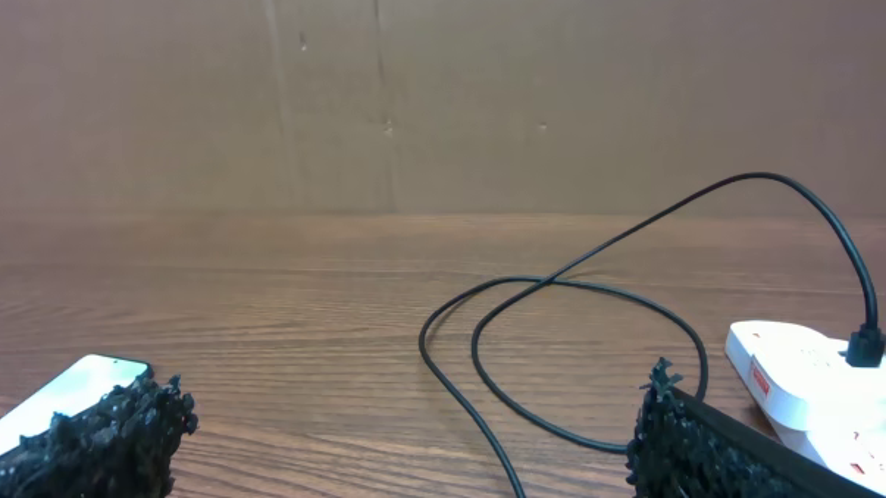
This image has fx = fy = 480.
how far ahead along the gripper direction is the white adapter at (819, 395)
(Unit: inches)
5.0 in

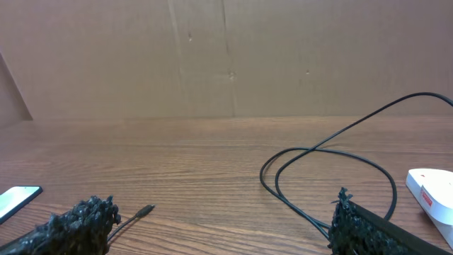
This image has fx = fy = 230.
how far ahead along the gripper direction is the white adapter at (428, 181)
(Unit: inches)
7.0 in

